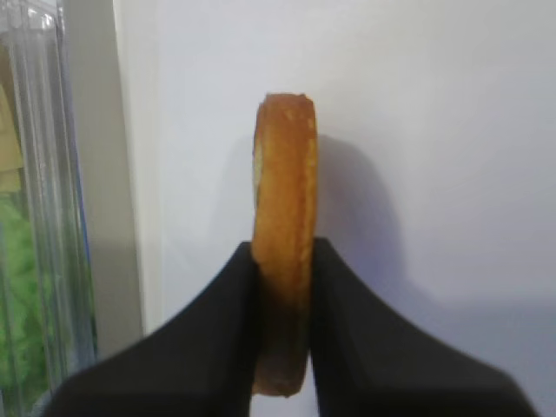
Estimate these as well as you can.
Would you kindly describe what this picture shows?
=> A dark gripper holds a curved, orange-brown, bread-like object over a white surface, with clear plastic and something green along the left edge.
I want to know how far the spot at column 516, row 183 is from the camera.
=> 6.4 in
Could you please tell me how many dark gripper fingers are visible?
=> There are two dark gripper fingers visible.
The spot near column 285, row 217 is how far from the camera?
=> 4.0 in
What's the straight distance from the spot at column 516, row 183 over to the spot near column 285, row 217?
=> 4.3 in
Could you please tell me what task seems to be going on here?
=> Picking up or placing a bun-like item
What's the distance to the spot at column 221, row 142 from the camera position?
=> 7.7 in
